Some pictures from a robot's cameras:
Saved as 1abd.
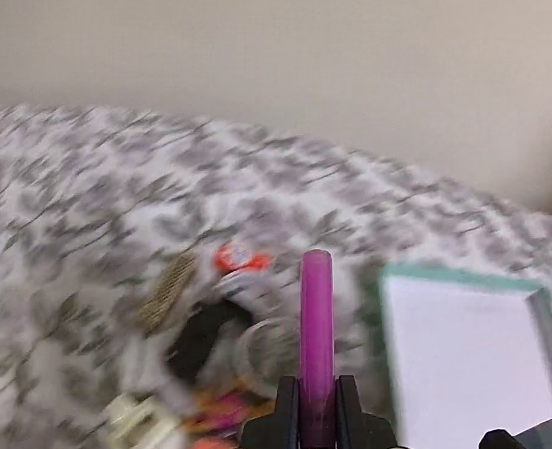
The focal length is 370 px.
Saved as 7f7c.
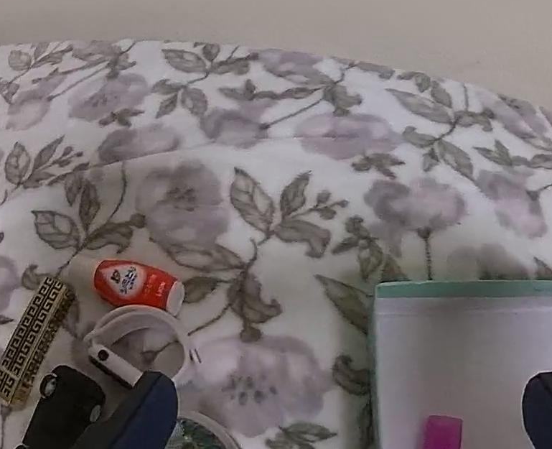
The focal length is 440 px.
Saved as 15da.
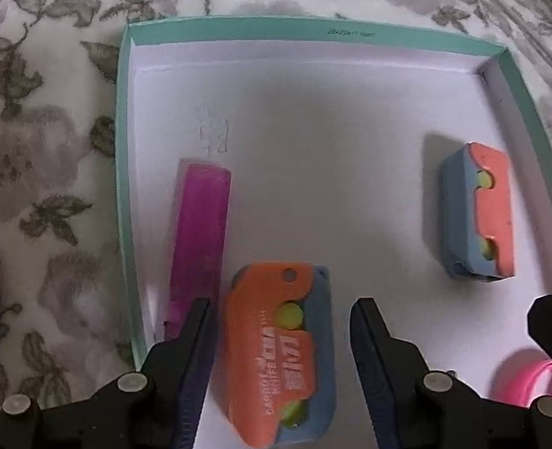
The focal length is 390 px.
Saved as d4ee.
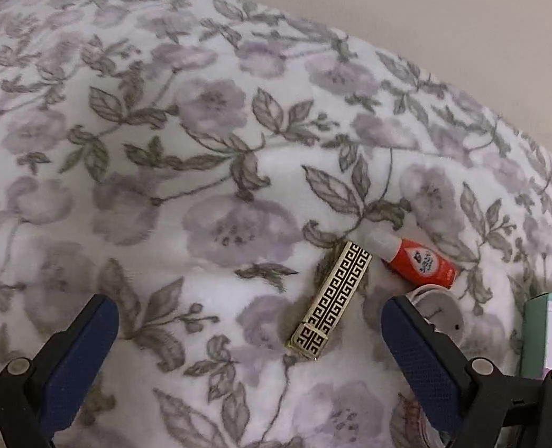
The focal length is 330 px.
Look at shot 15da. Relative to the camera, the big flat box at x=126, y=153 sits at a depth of 0.141 metres.
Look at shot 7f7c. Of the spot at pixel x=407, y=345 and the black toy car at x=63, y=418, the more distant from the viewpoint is the spot at pixel x=407, y=345.
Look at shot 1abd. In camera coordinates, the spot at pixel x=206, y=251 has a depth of 0.377 metres.
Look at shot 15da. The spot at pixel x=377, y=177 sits 0.187 metres from the camera.
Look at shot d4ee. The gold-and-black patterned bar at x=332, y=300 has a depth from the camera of 0.195 metres.
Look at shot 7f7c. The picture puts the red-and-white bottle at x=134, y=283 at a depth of 0.238 metres.
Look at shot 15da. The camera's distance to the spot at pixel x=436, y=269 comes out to 0.181 metres.
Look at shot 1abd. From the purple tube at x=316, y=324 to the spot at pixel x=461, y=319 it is 0.308 metres.
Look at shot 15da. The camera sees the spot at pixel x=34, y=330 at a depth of 0.138 metres.
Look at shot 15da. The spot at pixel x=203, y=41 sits 0.170 metres from the camera.
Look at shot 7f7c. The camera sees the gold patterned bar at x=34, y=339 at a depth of 0.222 metres.
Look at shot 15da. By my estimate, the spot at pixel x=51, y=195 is 0.153 metres from the camera.
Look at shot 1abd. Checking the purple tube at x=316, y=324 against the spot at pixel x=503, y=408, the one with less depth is the purple tube at x=316, y=324.
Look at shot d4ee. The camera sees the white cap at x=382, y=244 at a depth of 0.217 metres.
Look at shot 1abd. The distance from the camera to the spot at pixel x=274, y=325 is 0.294 metres.
